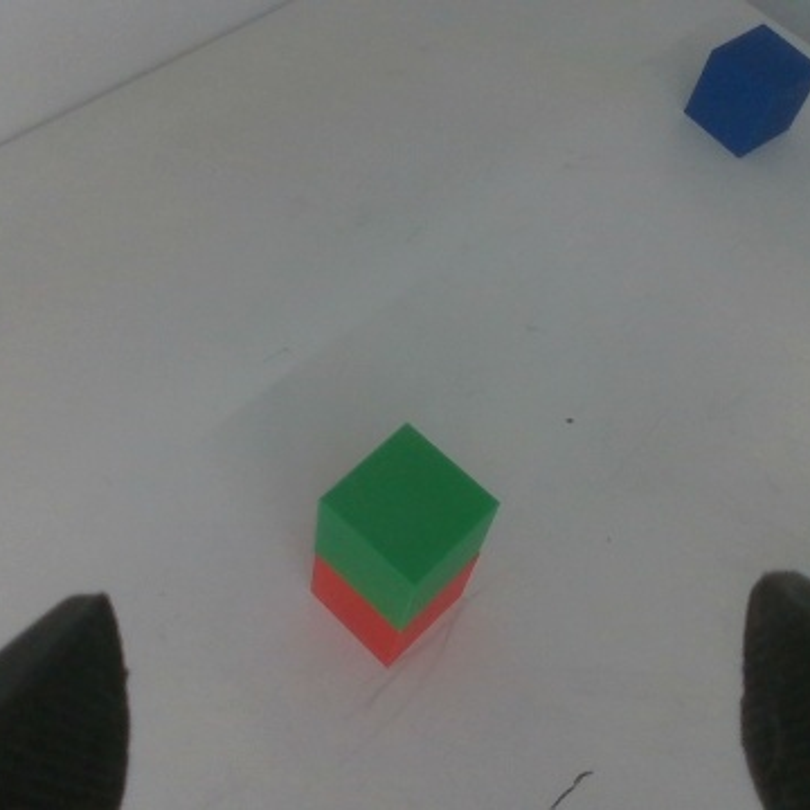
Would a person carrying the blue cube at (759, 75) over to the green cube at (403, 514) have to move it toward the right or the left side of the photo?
Left
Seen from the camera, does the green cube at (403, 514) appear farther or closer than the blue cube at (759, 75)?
Closer
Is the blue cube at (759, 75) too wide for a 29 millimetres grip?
Yes
